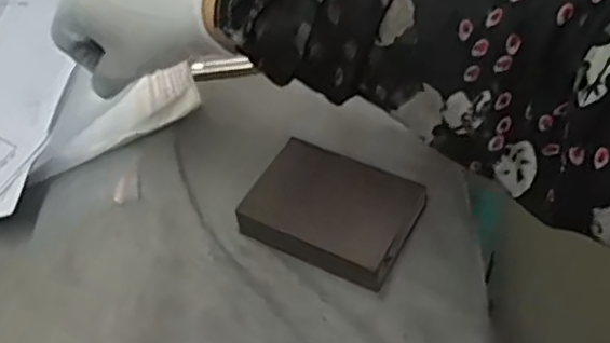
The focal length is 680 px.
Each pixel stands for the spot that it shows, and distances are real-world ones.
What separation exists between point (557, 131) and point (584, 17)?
0.049 metres

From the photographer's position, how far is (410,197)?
0.409 m

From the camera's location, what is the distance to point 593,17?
28.1cm

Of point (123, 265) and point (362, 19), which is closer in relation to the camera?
point (362, 19)

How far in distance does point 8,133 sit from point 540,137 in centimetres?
35.3

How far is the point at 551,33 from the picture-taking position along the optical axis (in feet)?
0.944

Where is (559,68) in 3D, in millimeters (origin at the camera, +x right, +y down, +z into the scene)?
(109, -44, 288)

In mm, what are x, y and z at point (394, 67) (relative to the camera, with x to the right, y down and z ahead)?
(42, -49, 321)

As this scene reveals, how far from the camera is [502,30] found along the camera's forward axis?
0.294 meters

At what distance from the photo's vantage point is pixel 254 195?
0.415 m

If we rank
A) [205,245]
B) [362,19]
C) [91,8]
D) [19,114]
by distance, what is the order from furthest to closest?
1. [19,114]
2. [205,245]
3. [91,8]
4. [362,19]

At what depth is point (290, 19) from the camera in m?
0.326

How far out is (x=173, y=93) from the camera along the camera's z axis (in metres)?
0.494

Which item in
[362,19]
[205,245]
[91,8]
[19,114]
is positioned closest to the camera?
[362,19]

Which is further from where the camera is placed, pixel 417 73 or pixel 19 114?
pixel 19 114

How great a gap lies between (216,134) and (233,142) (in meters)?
0.015

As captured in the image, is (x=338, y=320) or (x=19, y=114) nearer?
(x=338, y=320)

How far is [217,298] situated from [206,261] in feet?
0.085

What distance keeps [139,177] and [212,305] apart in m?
0.112

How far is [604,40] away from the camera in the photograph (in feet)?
0.906

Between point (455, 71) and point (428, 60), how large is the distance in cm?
1.3

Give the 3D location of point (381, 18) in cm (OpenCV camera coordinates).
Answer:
(3.5, -7.0, 31.4)

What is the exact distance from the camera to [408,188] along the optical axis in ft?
1.350
